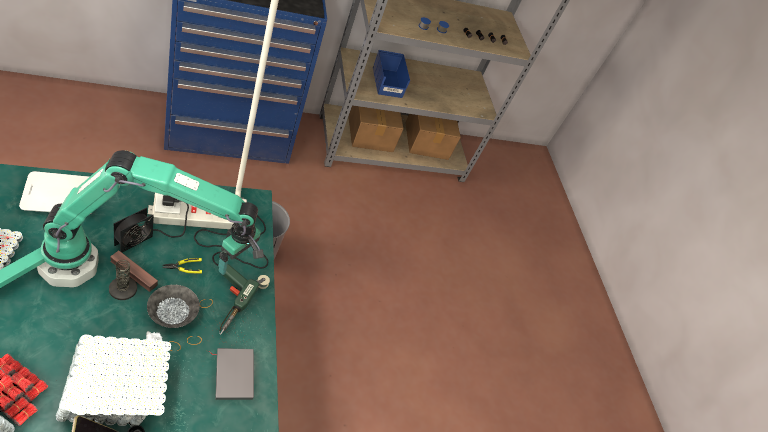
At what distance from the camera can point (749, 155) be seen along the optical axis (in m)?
2.858

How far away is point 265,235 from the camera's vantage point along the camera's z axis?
229.3 cm

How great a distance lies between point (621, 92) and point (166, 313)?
2.935 meters

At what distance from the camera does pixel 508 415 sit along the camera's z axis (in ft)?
9.803

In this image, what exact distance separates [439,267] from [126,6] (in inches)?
83.67

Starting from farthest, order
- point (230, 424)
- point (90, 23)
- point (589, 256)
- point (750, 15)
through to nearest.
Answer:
point (589, 256)
point (90, 23)
point (750, 15)
point (230, 424)

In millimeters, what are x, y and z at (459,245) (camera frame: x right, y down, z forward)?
(432, 169, 3597)

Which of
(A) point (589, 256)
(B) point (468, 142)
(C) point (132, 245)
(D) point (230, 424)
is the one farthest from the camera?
(B) point (468, 142)

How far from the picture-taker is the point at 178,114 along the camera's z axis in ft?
10.559

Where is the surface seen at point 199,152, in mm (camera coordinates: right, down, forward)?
(-1010, -348, 3443)

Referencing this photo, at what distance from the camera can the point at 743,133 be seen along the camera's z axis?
9.513 feet

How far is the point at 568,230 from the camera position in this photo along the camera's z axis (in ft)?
12.996

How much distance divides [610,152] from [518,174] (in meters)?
0.615

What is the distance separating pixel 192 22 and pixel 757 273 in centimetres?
274.3

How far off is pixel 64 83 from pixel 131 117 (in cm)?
42.2

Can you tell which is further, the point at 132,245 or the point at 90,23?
the point at 90,23

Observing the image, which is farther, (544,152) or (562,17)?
(544,152)

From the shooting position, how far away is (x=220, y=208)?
169.6 cm

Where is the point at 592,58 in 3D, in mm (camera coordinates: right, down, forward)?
(1291, -975, 3894)

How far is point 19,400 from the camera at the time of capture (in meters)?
1.676

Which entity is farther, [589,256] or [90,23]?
[589,256]

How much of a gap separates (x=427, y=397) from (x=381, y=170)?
143.9 cm

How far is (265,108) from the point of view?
3263 millimetres
